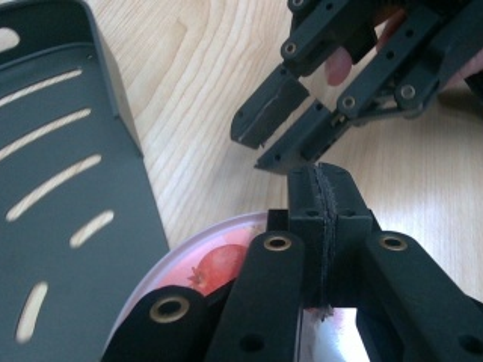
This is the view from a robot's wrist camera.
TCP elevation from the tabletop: 7.0 centimetres
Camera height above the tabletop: 17.1 centimetres
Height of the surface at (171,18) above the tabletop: 0.0 centimetres
